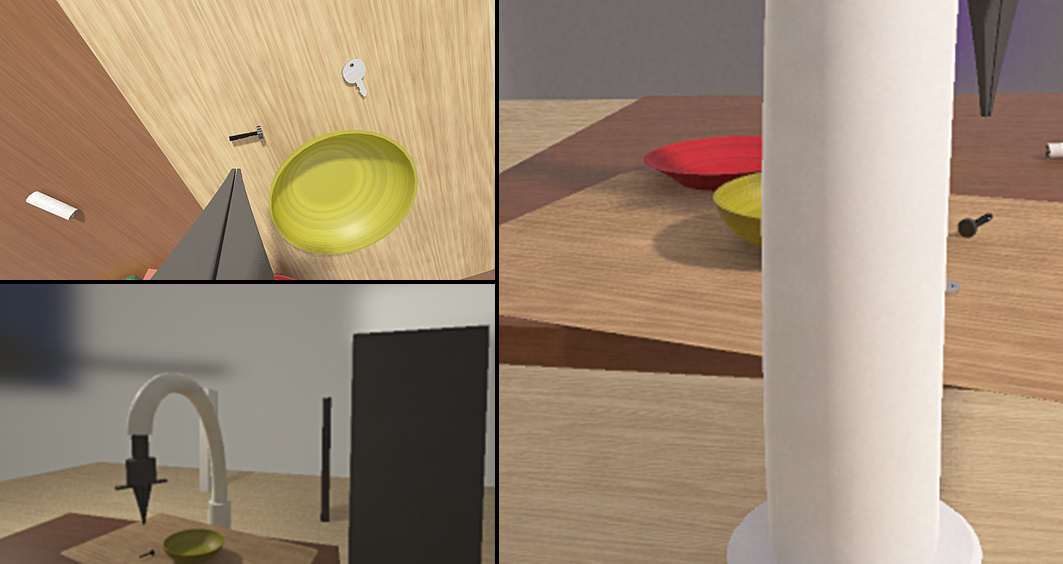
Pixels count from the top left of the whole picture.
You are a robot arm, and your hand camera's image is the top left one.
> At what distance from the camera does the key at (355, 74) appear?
approximately 0.190 metres
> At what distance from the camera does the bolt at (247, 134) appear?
approximately 0.205 metres
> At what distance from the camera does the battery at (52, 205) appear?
approximately 0.230 metres
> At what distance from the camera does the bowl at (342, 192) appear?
approximately 0.237 metres
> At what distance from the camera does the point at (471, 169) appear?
approximately 0.233 metres
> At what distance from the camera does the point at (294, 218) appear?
approximately 0.235 metres
